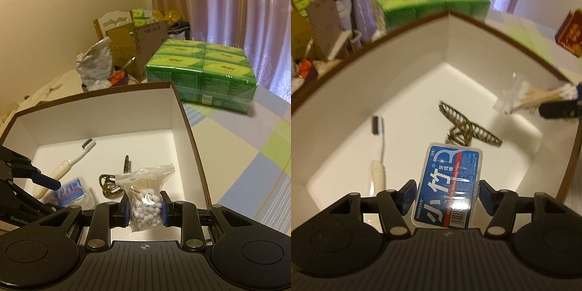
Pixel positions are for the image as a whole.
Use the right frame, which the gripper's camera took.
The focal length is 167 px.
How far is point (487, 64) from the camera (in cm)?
23.9
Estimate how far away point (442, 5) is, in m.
0.257
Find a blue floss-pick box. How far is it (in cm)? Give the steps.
Location: (448, 185)
Endpoints: (420, 180), (477, 194)
Span in the image = √((477 - 420)² + (194 - 180)²) = 59 px
True span ≈ 5.1 cm
Depth = focal length · true span / span in the image = 167 · 5.1 / 59 = 14.4 cm
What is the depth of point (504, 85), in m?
0.251
